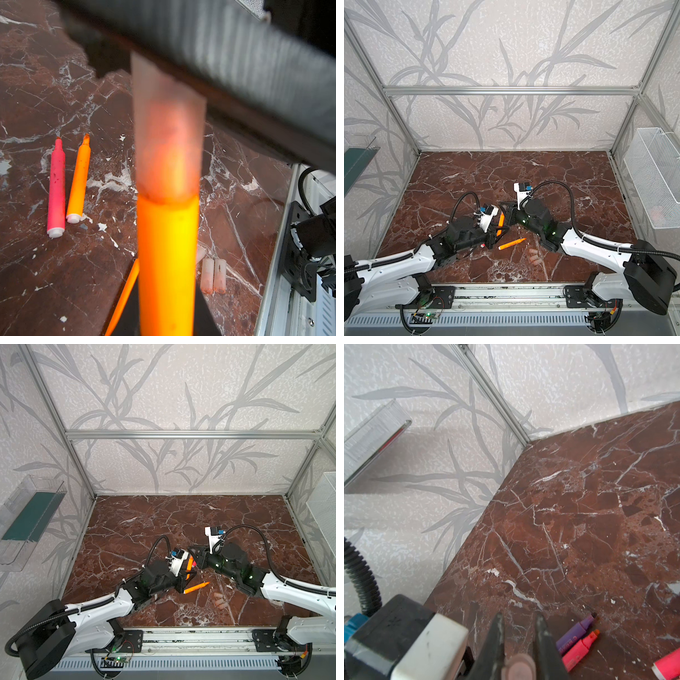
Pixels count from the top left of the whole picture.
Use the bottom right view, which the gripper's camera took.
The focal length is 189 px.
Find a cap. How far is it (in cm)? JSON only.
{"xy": [518, 668], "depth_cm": 6.5}
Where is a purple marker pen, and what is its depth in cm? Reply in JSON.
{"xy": [577, 630], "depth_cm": 26.2}
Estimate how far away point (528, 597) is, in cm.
35.5
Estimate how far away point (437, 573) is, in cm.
65.4
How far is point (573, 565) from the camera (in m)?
0.34
